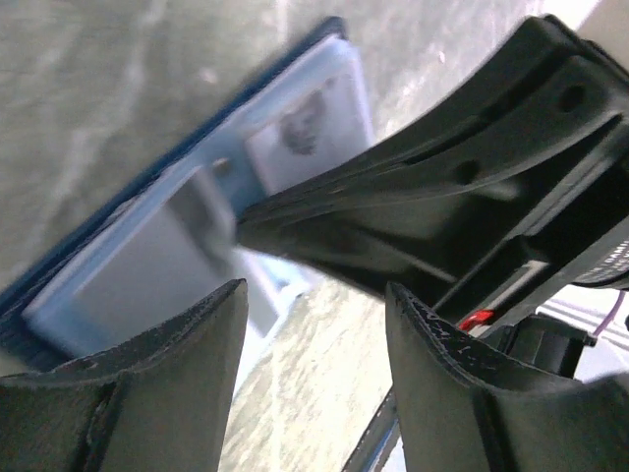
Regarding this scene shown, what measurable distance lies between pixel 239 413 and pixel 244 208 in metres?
0.11

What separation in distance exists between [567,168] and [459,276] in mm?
51

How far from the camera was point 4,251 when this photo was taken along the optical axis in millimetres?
103

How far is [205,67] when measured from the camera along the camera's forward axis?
0.429 feet

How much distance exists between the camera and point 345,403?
0.32 metres

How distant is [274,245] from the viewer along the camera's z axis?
0.502 ft

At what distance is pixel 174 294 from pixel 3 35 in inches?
3.24

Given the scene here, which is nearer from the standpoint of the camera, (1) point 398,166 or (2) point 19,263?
(2) point 19,263

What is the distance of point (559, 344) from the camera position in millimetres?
414

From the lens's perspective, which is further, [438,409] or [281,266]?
[281,266]

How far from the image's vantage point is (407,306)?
0.11m

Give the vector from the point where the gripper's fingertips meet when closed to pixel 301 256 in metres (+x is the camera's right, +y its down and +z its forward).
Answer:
(-0.005, -0.011, 0.008)

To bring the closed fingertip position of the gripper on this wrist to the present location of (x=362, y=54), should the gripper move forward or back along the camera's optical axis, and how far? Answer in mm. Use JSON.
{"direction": "forward", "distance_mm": 45}

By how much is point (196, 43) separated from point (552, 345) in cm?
43.4

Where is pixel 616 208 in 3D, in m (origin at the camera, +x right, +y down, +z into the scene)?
(0.090, -0.008, 0.122)

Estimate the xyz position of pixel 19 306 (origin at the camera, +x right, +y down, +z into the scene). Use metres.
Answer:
(-0.074, 0.018, 0.109)

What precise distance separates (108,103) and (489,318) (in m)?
0.14

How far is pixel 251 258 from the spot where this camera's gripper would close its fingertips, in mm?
32

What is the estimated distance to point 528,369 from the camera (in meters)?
0.07

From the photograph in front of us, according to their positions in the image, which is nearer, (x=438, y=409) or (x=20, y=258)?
(x=438, y=409)

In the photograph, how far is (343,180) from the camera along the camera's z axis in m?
0.14

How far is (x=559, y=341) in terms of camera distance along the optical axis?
1.361 feet

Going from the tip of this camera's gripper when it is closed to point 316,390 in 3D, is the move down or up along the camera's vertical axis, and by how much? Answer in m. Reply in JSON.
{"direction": "down", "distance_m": 0.081}

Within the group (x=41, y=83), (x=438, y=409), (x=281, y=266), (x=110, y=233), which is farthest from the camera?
(x=281, y=266)

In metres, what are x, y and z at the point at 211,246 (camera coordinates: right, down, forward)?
(-0.036, 0.004, 0.149)

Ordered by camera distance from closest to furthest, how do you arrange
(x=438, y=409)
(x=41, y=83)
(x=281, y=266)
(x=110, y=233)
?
(x=438, y=409)
(x=41, y=83)
(x=110, y=233)
(x=281, y=266)
